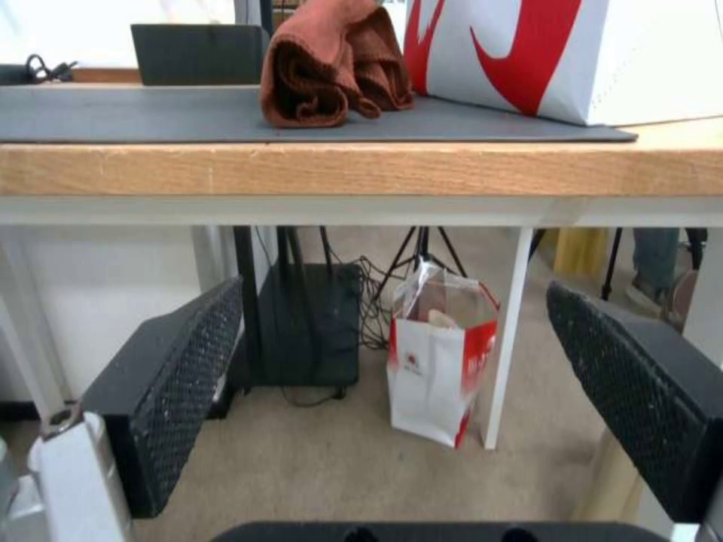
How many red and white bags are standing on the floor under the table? There is one red and white bag on the floor.
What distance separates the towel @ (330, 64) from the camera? 24.7 centimeters.
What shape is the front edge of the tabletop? Long and straight
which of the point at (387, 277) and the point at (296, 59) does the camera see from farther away The point at (387, 277).
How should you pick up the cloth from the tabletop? Pinch a thick fold of it gently and lift straight up so it doesn't drag anything along.
